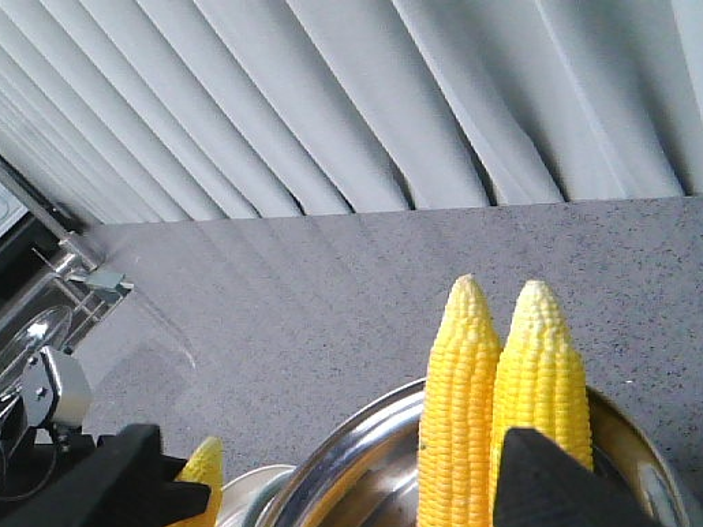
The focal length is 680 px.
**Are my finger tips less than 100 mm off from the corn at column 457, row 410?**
no

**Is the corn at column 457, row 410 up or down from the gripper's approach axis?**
down

